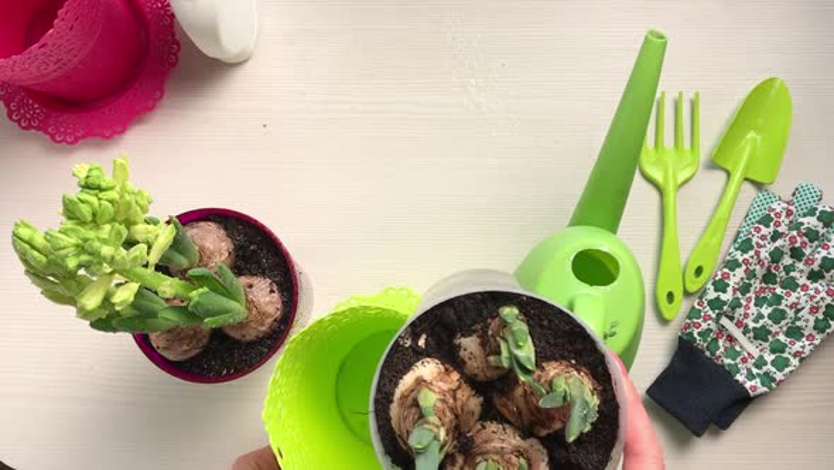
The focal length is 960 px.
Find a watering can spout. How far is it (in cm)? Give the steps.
Location: (622, 142)
Endpoints: (594, 225), (660, 33)
Span in pixels = √((660 − 594)² + (225 − 33)²) = 203 px
Physical span ≈ 16.9 cm
Depth = focal length × physical span / span in pixels = 960 × 16.9 / 203 = 79.9 cm
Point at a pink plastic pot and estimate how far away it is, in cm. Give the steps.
Location: (279, 343)
Endpoints: (190, 381), (266, 227)
Span in pixels = √((266 − 190)² + (381 − 227)²) = 172 px
Physical span ≈ 14.0 cm
Depth = focal length × physical span / span in pixels = 960 × 14.0 / 172 = 78.1 cm
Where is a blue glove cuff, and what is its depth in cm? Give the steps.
Location: (694, 388)
Endpoints: (666, 368), (725, 408)
Span in pixels = √((725 − 666)² + (408 − 368)²) = 71 px
Physical span ≈ 6.4 cm
Depth = focal length × physical span / span in pixels = 960 × 6.4 / 71 = 86.5 cm
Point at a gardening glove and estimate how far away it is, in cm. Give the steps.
Location: (752, 217)
Endpoints: (724, 429), (800, 183)
Span in pixels = √((800 − 724)² + (429 − 183)²) = 257 px
Physical span ≈ 24.1 cm
Depth = focal length × physical span / span in pixels = 960 × 24.1 / 257 = 90.0 cm
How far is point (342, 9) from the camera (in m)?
0.943
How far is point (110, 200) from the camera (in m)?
0.633
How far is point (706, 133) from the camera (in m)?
0.924
